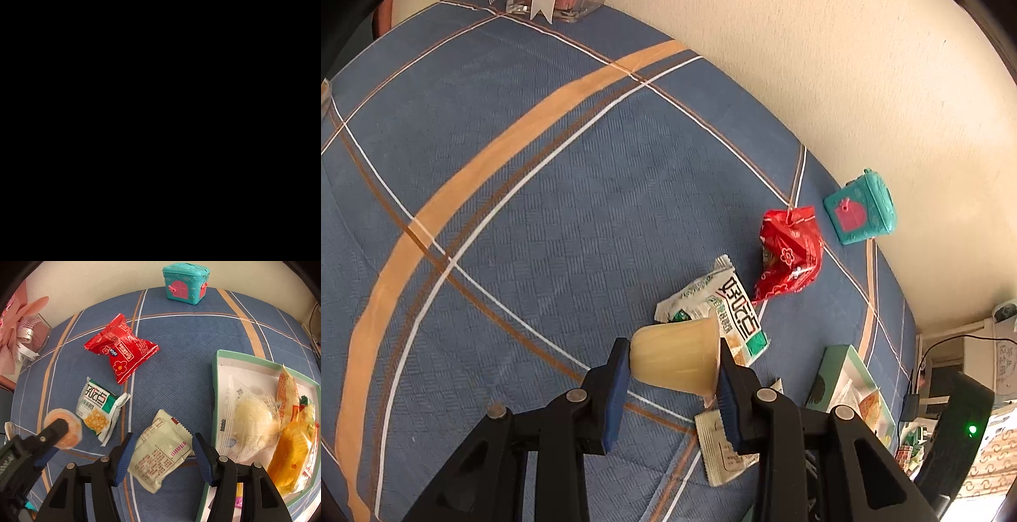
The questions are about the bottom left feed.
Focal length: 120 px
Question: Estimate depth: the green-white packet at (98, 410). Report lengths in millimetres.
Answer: Roughly 128 mm from the viewpoint.

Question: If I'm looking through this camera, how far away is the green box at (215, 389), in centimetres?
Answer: Somewhere near 12.1 cm.

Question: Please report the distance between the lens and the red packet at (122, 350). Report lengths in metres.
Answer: Close to 0.130 m.

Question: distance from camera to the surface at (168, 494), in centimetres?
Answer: Maybe 12.1 cm.

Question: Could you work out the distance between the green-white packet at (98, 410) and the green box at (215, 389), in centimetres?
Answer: The distance is about 13.2 cm.

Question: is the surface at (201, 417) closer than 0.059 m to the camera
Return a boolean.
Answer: False

